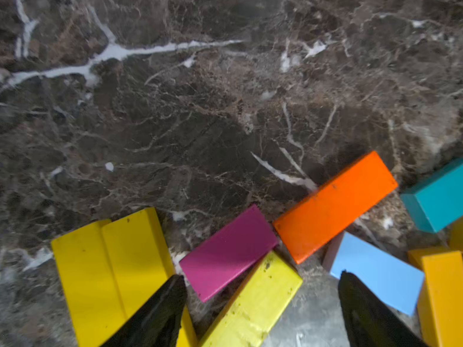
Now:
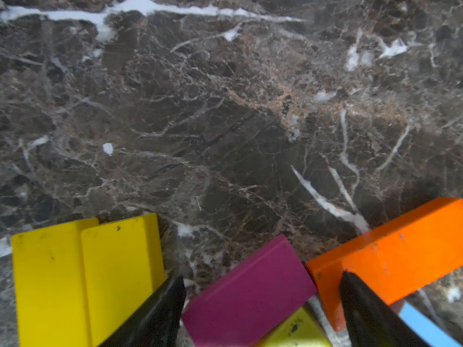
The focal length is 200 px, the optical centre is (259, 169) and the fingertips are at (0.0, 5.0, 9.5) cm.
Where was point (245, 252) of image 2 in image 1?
[226, 223]
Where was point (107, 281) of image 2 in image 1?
[127, 260]
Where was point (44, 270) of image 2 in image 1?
[79, 261]
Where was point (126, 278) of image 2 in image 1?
[140, 255]
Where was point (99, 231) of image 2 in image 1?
[115, 225]
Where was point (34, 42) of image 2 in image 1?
[38, 97]
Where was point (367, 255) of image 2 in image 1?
[312, 205]
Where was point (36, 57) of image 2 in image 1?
[42, 108]
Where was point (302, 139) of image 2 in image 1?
[256, 130]
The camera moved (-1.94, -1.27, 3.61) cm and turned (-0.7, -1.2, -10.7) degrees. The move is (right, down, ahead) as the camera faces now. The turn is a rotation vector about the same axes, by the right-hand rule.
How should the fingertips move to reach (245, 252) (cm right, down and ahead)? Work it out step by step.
In image 1: (226, 223)
Lens distortion: small
With the camera's turn undone = (226, 223) rotated by (0.7, 1.2, 10.7) degrees = (221, 214)
Parallax in y = 214 - 252 = -38 px
Pixels from centre = 214 - 169 = 45 px
Depth = (focal length * move down - pixels from centre * move ahead) / parallax = (200 * (-1.27) - 45 * 3.61) / (-38) = (-254 - 162.45) / (-38) = -416.45 / (-38) = 11.0 cm
Right of the camera ≈ -0.8 cm
Down from the camera ≈ 4.3 cm
From the fingertips = (right, down, depth) - fingertips = (-0.8, 4.3, 11.0) - (0.0, 5.0, 9.5) = (-0.8, -0.7, 1.5) cm
Between the fingers? no
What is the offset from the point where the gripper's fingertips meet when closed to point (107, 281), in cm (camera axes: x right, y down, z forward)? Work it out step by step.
In image 1: (127, 260)
Lens distortion: small
With the camera's turn undone = (127, 260) rotated by (0.7, 1.2, 10.7) degrees = (119, 231)
Parallax in y = 231 - 281 = -50 px
Pixels from centre = 231 - 169 = 62 px
Depth = (focal length * move down - pixels from centre * move ahead) / parallax = (200 * (-1.27) - 62 * 3.61) / (-50) = (-254 - 223.82) / (-50) = -477.82 / (-50) = 9.6 cm
Right of the camera ≈ -7.3 cm
Down from the camera ≈ 5.1 cm
From the fingertips = (right, down, depth) - fingertips = (-7.3, 5.1, 9.6) - (0.0, 5.0, 9.5) = (-7.3, 0.1, 0.1) cm
Between the fingers? no
